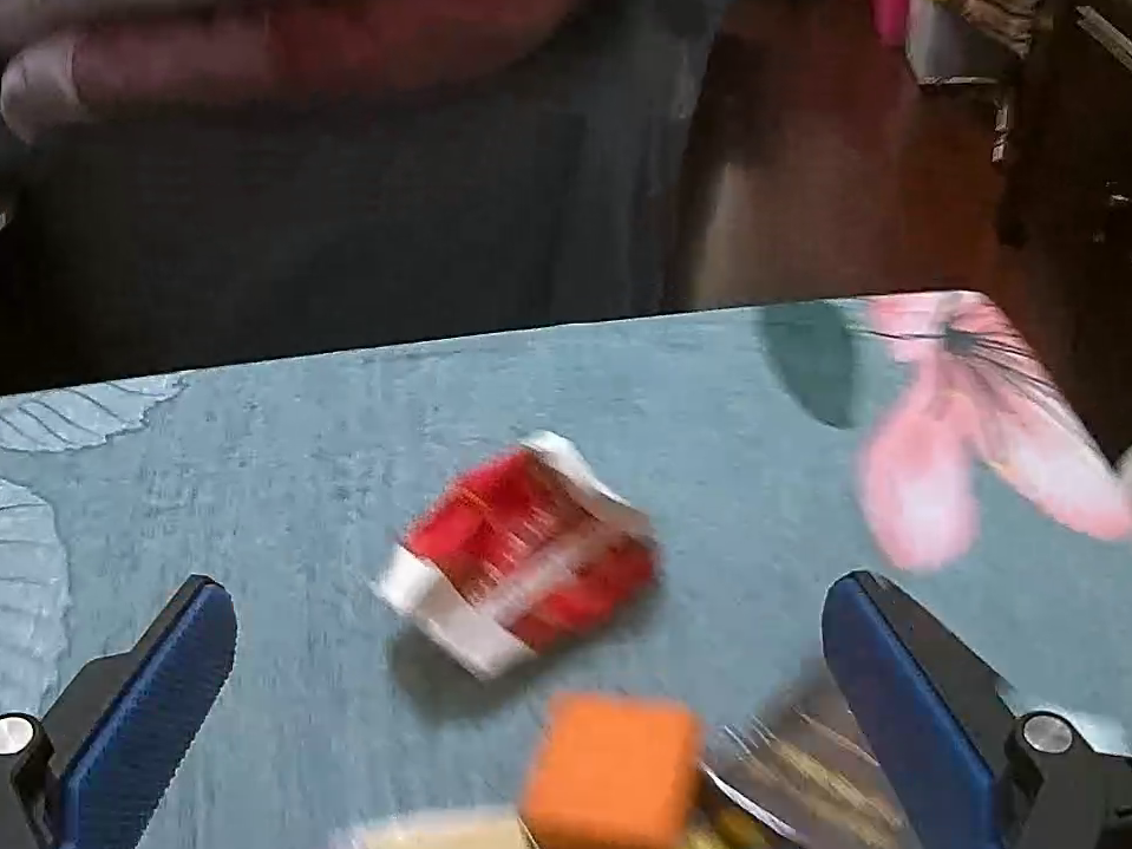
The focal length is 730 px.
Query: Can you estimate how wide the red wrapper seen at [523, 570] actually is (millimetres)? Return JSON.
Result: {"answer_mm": 65}
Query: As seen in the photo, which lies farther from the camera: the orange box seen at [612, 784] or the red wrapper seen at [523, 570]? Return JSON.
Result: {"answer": "red wrapper"}
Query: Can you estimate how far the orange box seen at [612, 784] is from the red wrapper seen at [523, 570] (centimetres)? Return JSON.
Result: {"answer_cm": 6.9}
